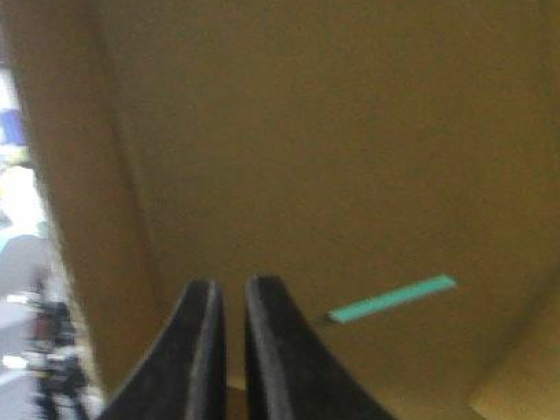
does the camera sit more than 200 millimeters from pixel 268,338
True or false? false
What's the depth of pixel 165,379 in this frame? 85 millimeters
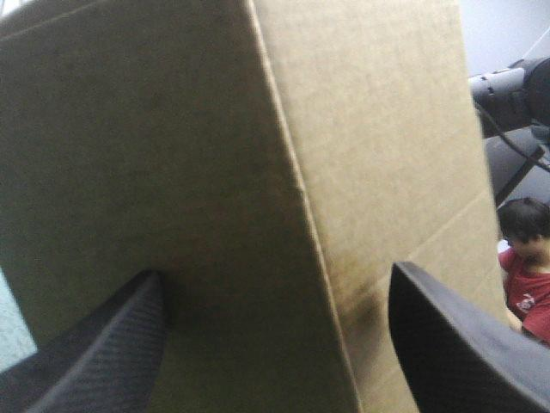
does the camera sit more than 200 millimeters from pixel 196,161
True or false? false
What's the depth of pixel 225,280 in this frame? 113 millimeters
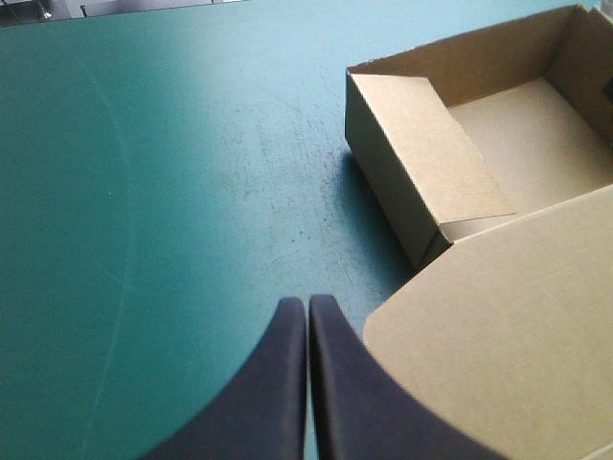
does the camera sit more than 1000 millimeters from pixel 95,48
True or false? false
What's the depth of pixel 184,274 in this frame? 467 millimeters
